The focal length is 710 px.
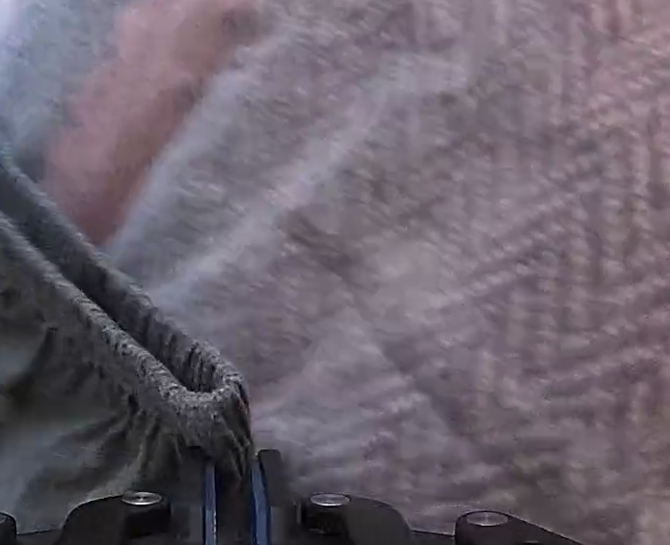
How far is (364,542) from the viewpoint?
85mm

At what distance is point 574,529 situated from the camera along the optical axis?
0.126 m

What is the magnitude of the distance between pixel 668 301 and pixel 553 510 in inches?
1.76

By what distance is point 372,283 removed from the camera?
0.548ft

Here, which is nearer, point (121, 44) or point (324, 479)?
point (324, 479)

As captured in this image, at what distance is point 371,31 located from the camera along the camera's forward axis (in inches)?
7.41

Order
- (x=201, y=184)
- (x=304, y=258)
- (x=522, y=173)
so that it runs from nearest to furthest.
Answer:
1. (x=522, y=173)
2. (x=304, y=258)
3. (x=201, y=184)

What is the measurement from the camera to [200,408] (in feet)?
0.428

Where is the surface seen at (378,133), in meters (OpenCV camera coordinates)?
(0.011, -0.034, 0.178)

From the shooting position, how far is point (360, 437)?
6.16 inches

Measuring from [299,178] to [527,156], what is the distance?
64 mm

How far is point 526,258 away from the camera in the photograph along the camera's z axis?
0.472 ft

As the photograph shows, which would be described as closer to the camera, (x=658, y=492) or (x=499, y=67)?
(x=658, y=492)

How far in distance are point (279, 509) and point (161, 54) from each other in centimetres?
16.5

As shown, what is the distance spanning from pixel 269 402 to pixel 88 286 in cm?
5.2

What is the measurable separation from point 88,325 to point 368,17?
11.0 centimetres

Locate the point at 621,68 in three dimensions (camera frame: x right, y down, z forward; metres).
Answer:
(0.062, -0.044, 0.143)

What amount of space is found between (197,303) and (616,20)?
13.0cm

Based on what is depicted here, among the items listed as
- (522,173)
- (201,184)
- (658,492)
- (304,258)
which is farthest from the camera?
(201,184)

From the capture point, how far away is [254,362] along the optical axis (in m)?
0.180

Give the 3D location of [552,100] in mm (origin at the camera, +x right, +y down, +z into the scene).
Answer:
(48, -37, 150)

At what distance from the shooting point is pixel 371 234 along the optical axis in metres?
0.171

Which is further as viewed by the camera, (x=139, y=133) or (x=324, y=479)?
(x=139, y=133)
